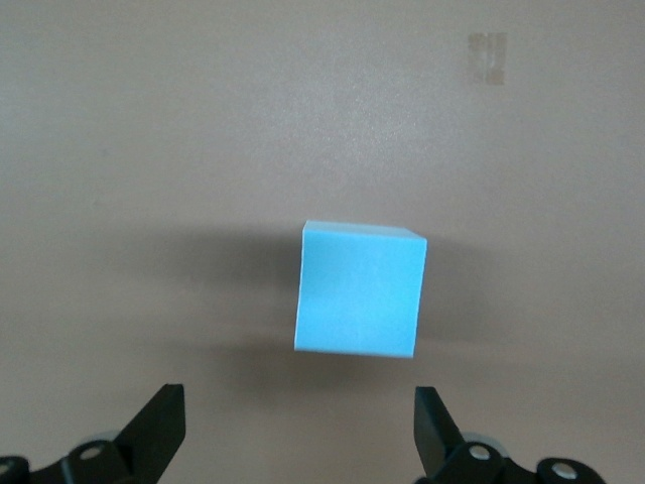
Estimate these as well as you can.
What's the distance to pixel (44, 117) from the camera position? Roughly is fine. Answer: about 9 in
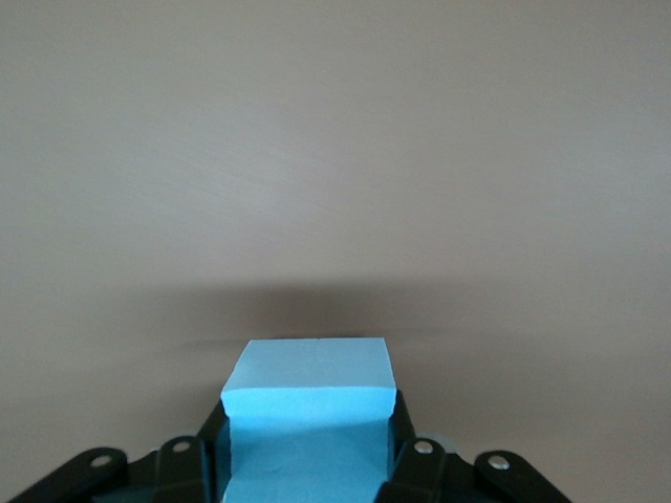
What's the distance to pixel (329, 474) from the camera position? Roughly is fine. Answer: about 5 in
